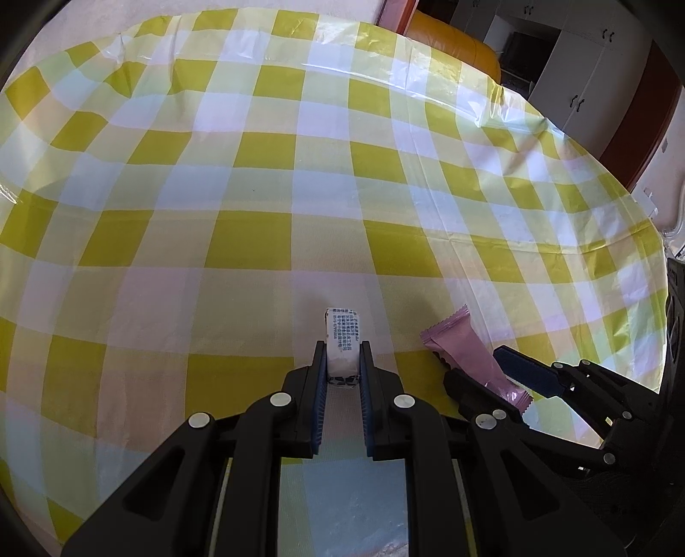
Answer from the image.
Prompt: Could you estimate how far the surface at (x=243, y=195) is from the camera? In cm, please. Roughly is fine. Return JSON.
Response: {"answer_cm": 19}

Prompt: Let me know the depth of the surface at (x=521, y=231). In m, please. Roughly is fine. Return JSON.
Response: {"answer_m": 0.27}

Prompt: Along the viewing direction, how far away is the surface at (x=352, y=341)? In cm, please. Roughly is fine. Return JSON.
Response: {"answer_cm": 12}

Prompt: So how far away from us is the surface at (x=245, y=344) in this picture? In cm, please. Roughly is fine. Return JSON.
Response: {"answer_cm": 13}

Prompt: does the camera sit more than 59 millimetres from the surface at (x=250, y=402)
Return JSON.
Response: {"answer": true}

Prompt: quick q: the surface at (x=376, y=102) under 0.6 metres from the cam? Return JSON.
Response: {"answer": true}

